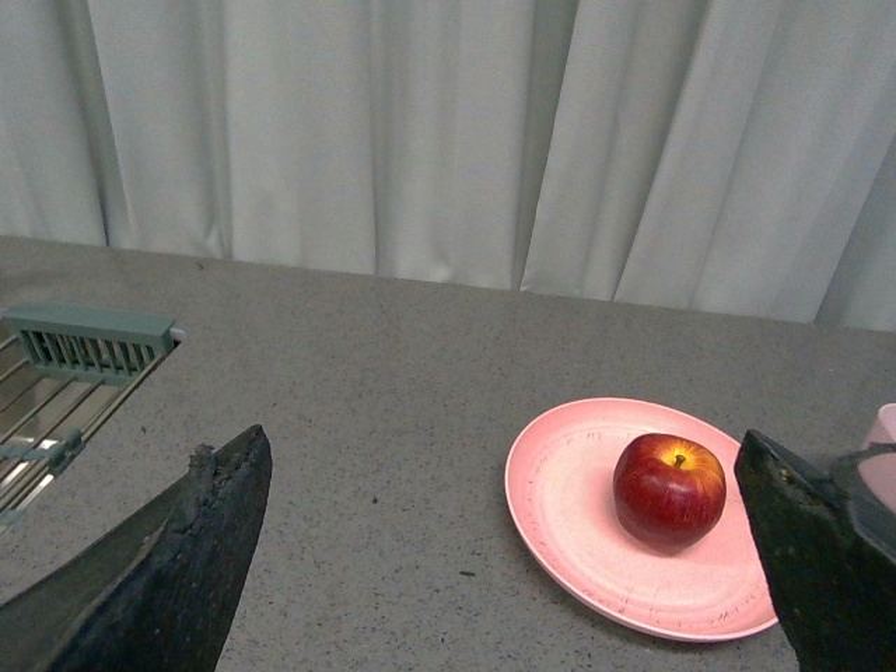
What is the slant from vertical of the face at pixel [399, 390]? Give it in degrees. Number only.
90
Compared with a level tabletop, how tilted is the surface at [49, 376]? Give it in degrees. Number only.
3
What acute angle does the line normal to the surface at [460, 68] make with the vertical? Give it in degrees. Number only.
89
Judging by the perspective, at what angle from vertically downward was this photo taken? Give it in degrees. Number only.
58
